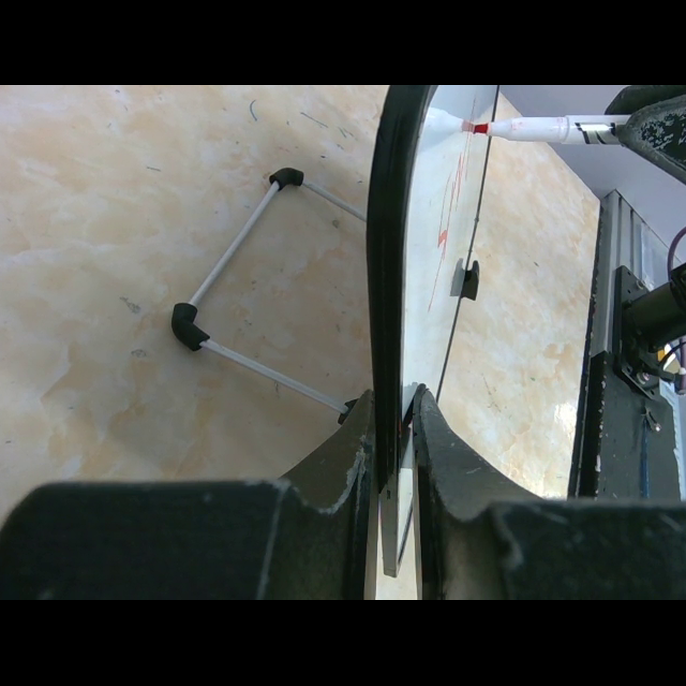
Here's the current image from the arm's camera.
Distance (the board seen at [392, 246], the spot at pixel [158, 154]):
259 millimeters
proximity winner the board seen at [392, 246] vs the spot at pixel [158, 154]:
The board seen at [392, 246]
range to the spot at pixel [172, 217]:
272 millimeters
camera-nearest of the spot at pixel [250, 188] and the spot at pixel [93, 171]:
The spot at pixel [93, 171]
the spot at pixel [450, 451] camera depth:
97 millimeters
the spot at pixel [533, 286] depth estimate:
446 millimeters
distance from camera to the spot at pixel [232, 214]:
295 millimeters
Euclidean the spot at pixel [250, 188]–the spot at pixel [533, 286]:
288 millimeters
